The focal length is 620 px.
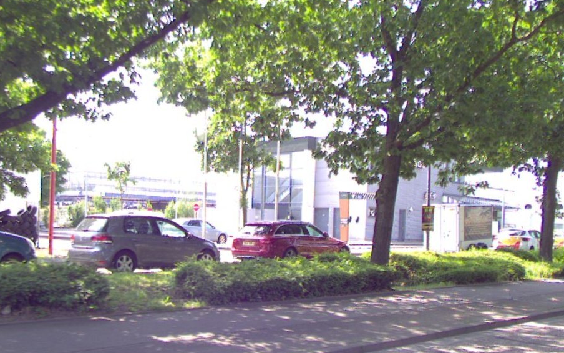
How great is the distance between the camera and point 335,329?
9079 mm

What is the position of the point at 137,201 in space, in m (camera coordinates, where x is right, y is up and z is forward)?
(-16.72, -2.72, 70.34)

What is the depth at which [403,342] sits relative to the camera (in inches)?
354

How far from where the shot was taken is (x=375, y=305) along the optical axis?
12.0m

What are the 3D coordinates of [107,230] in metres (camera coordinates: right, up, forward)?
(-3.97, -1.16, 13.70)

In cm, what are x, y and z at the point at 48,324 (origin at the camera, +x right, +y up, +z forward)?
(-310, -187, 776)

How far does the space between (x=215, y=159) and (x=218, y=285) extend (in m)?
21.7

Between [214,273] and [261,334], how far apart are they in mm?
2834

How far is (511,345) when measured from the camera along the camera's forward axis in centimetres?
936

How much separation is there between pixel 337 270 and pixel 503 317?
3.21 m

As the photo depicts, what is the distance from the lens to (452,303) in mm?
12945

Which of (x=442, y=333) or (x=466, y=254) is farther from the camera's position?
(x=466, y=254)

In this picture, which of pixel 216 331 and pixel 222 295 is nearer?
pixel 216 331

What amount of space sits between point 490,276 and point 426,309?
7.58 meters

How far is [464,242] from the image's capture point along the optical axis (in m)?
26.8

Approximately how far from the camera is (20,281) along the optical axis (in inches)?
322

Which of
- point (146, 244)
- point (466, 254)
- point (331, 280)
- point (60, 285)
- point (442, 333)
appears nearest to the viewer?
point (60, 285)

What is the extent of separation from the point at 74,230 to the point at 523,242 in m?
23.7

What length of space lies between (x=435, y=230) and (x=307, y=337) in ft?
65.6

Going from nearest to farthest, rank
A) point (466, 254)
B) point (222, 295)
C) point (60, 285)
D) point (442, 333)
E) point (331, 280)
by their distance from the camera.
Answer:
point (60, 285)
point (442, 333)
point (222, 295)
point (331, 280)
point (466, 254)

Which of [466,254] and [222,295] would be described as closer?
[222,295]

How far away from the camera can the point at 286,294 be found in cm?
1201

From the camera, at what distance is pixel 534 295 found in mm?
15526
